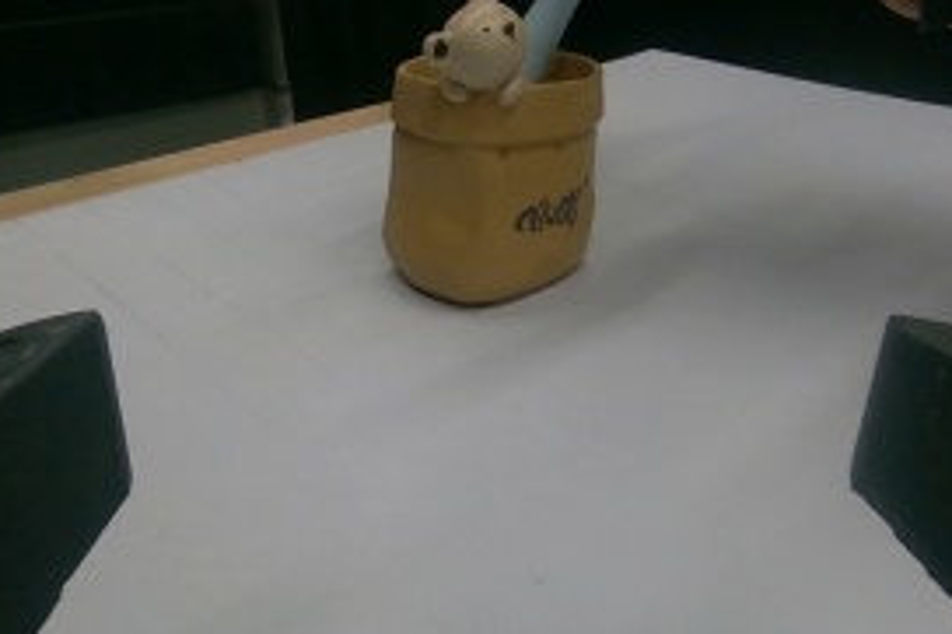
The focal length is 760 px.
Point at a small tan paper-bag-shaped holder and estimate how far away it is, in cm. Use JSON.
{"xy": [491, 204], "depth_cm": 26.3}
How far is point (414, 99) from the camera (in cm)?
25.8
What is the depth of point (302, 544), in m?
0.19
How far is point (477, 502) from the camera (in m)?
0.20
